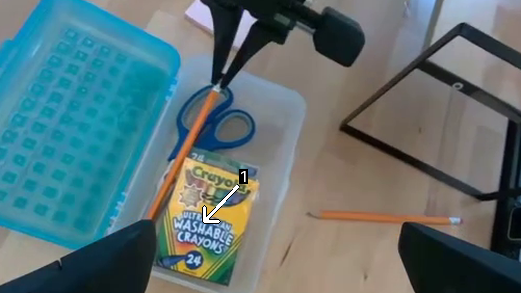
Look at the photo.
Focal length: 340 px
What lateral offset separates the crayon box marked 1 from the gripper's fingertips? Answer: left by 1.9 inches
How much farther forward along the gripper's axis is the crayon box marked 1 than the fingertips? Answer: 6.7 inches
